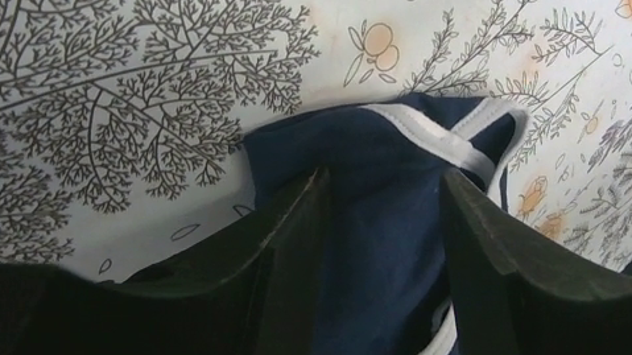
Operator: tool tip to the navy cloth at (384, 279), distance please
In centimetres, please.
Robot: 4.1
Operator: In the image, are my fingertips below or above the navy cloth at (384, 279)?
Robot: above
